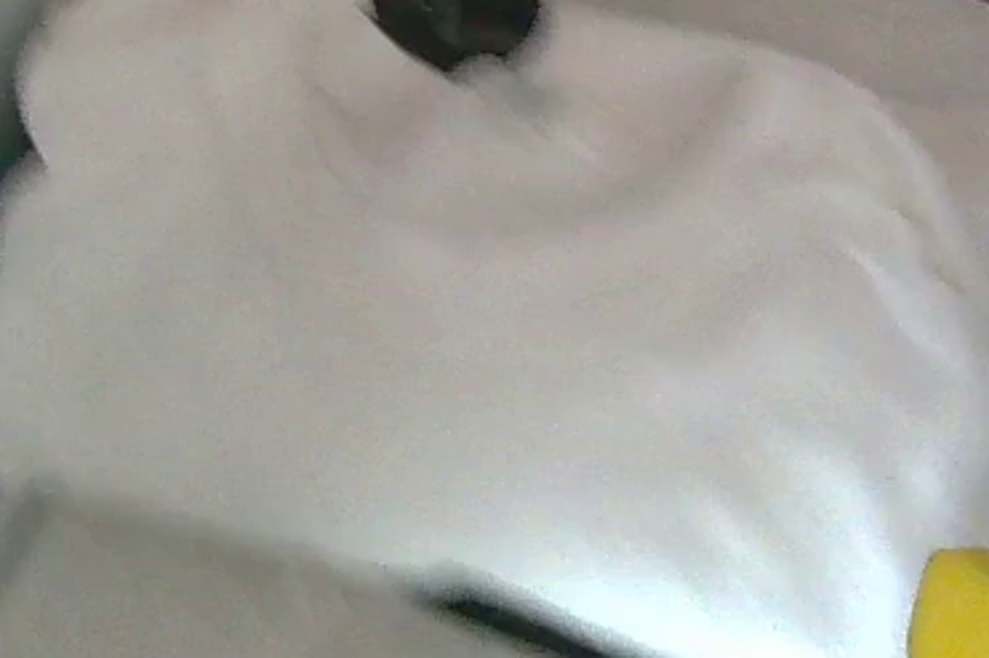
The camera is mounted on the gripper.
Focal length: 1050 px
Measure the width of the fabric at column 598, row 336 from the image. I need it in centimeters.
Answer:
17 cm
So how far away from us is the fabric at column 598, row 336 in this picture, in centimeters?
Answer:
27 cm
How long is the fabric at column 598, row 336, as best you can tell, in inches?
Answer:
10 in
